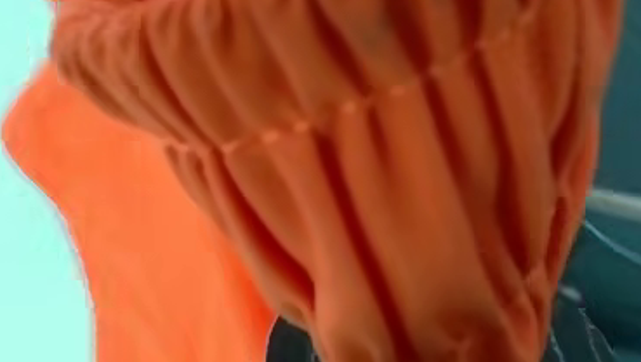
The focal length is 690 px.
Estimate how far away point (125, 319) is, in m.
0.180
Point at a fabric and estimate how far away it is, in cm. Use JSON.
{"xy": [369, 89], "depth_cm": 6.8}
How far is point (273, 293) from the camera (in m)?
0.078
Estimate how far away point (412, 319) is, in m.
0.069
